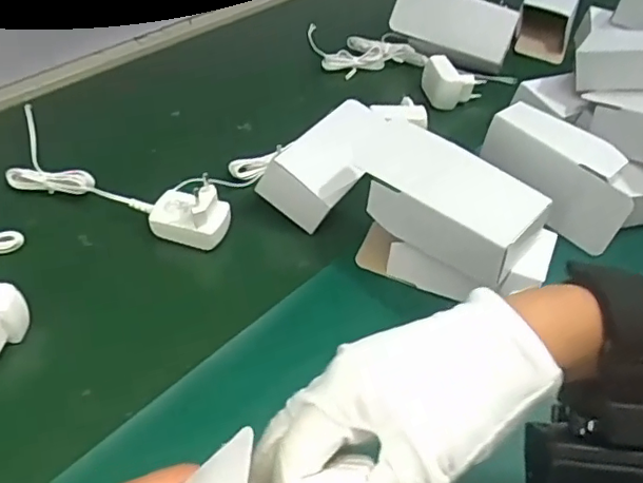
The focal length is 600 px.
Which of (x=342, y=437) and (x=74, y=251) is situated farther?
(x=74, y=251)

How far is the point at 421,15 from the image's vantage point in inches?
28.53

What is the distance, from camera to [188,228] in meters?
0.49

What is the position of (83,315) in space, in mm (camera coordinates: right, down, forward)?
(-186, 58, 468)

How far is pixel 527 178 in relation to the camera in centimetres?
54.6

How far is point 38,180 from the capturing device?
53.1 centimetres

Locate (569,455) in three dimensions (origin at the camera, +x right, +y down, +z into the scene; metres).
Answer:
(0.091, 0.078, 0.220)

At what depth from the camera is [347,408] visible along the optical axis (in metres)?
0.23

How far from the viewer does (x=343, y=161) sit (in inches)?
22.80

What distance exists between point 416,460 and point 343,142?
1.331 ft

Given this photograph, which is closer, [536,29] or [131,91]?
[131,91]

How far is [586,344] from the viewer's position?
0.23m

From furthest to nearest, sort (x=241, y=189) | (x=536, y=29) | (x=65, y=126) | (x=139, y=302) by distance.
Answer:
(x=536, y=29) > (x=65, y=126) > (x=241, y=189) > (x=139, y=302)

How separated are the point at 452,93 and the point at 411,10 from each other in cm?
13.6

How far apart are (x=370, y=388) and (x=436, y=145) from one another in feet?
1.06

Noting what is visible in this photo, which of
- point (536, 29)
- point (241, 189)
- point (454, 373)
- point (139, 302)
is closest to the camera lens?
point (454, 373)

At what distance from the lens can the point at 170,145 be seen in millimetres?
640

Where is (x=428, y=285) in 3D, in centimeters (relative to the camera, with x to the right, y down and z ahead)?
(8.3, 3.4, 46.7)

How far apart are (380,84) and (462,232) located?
38.0cm

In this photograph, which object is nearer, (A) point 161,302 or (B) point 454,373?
(B) point 454,373

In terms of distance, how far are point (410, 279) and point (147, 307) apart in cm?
21.3

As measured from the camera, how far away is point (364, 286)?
468 millimetres

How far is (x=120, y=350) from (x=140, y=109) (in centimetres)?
29.1
